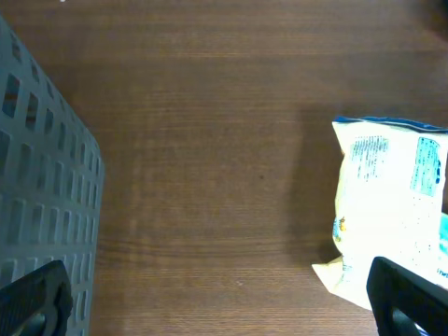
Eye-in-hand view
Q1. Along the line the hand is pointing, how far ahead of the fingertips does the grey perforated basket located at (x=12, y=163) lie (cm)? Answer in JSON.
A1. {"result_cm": 9.4}

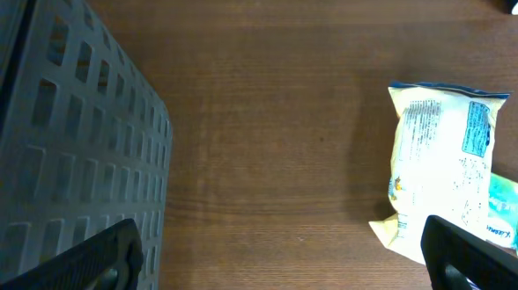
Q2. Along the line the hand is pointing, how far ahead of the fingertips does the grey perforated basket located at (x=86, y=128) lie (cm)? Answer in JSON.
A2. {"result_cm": 9.5}

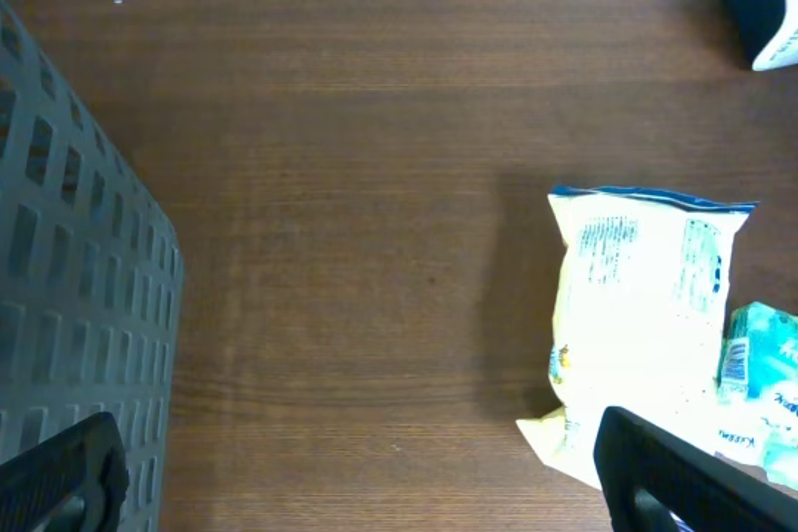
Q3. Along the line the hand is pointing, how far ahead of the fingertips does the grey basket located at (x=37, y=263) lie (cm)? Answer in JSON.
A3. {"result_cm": 8.6}

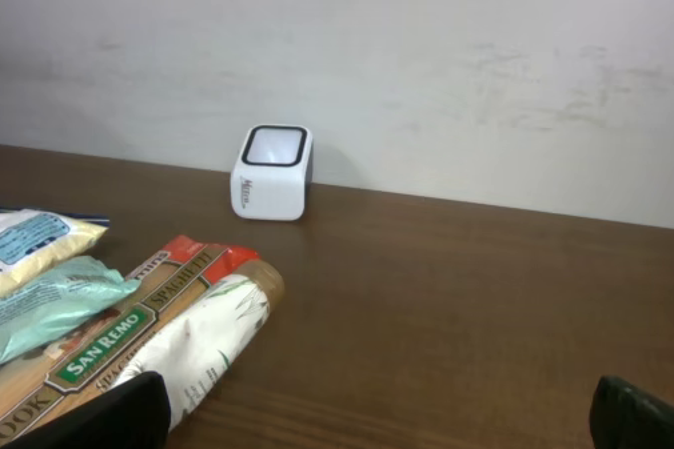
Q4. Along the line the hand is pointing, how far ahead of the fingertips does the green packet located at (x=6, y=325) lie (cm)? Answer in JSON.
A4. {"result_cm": 15.3}

